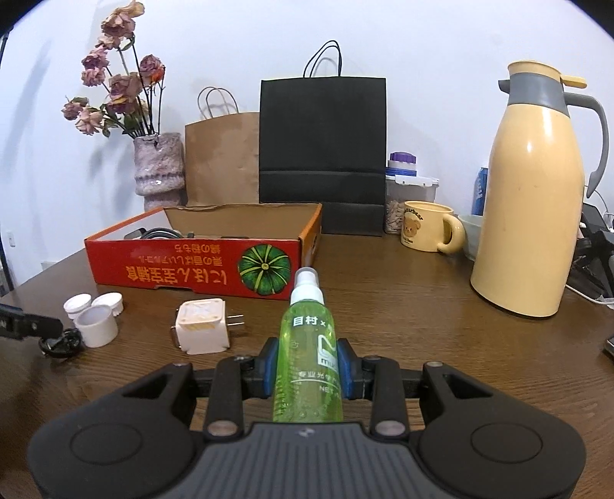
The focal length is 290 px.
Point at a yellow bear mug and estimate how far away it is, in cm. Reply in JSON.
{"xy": [428, 227], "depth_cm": 46.3}
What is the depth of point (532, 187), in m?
0.23
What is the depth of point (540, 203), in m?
0.23
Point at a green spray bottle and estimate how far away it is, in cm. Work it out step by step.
Location: (309, 346)
Edges: (278, 345), (337, 345)
Span in pixels = 337 - 278 = 59 px
Physical span ≈ 2.7 cm
Depth = focal length × physical span / span in pixels = 290 × 2.7 / 59 = 13.3 cm
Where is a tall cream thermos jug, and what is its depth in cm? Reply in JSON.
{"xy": [537, 192], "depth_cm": 22.4}
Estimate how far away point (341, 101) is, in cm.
47.5
